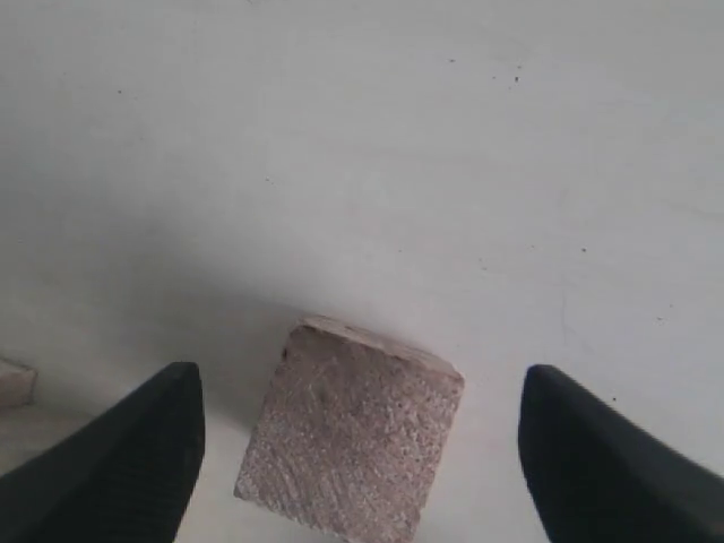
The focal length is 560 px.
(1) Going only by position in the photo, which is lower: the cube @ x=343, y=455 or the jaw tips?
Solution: In the photo, the cube @ x=343, y=455 appears lower than the jaw tips.
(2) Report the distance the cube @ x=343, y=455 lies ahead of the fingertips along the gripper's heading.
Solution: About 0.5 in, forward only.
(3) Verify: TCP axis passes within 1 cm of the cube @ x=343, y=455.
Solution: no
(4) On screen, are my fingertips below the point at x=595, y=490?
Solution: No.
